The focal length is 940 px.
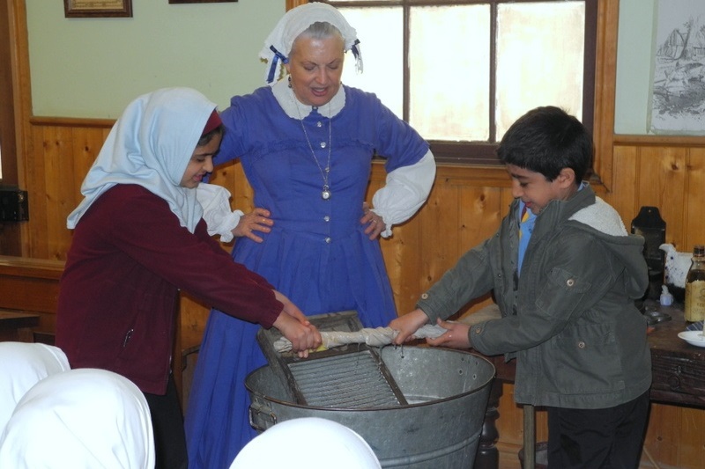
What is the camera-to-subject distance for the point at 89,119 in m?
4.28

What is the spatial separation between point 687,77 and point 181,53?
2093mm

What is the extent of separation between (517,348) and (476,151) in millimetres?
1367

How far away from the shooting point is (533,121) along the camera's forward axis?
2.42m

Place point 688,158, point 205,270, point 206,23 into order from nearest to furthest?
point 205,270, point 688,158, point 206,23

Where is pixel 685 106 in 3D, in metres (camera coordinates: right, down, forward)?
(1.17, -0.45, 3.30)

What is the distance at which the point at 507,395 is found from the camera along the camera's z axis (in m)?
3.76

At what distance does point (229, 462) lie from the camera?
116 inches

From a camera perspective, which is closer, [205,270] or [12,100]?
[205,270]

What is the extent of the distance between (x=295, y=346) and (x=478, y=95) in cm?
161

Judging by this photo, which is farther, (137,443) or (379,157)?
(379,157)

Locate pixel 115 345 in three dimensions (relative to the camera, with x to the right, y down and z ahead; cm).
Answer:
(-60, 28, 238)

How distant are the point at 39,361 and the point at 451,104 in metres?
2.43

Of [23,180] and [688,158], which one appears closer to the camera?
[688,158]

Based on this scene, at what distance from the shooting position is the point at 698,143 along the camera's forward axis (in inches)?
129

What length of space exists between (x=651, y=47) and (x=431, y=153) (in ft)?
2.83

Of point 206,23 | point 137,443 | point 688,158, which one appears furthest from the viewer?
point 206,23

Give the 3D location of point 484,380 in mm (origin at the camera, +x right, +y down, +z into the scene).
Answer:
(341, 379, 2430)

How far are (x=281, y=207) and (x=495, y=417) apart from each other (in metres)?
1.00

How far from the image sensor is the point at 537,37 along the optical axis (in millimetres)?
3539

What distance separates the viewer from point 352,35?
2924mm

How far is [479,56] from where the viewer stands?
365 centimetres

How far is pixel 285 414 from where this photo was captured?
2.13 metres
